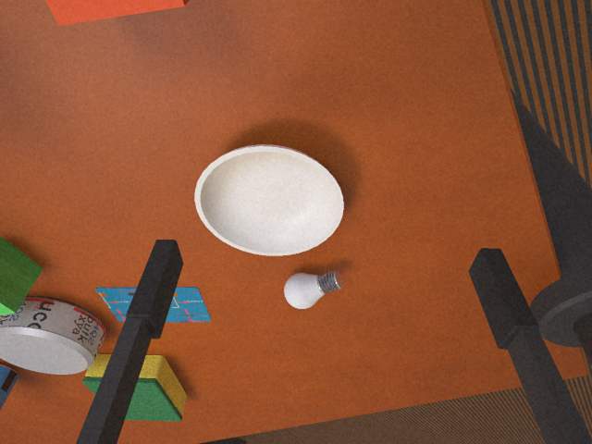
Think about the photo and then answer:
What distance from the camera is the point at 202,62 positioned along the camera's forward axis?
173 mm

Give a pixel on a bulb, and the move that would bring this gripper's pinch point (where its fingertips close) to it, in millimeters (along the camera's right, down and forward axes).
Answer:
(310,288), offset (-1, 34, 127)

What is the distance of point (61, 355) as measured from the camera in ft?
1.05

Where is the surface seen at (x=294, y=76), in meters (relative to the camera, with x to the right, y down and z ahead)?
(-0.001, -0.068, 0.176)

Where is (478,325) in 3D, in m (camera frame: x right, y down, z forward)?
(0.161, 0.091, 0.330)

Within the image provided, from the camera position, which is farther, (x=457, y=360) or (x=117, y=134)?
(x=457, y=360)

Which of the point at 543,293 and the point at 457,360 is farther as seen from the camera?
the point at 457,360

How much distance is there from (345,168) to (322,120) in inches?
1.32

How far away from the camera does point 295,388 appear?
447 millimetres

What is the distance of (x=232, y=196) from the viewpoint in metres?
0.23

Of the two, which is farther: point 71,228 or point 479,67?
point 71,228

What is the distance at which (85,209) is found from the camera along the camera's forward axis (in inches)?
9.57

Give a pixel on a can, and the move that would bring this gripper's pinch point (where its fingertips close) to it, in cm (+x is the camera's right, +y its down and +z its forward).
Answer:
(51, 336), offset (-20.6, 7.8, 16.1)

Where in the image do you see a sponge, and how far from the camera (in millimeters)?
[150, 391], 383 millimeters

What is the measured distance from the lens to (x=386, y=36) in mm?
162

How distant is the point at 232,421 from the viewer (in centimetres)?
54.0

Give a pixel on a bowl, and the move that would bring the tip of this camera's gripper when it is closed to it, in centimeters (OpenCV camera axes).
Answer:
(269, 200), offset (-2.7, -2.6, 8.9)

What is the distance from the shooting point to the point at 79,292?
12.32 inches

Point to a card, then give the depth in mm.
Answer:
[179,310], 326 mm

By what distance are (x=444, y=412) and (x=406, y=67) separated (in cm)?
276.8

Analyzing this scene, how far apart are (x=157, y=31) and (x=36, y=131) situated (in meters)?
0.10

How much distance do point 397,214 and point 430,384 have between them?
280mm
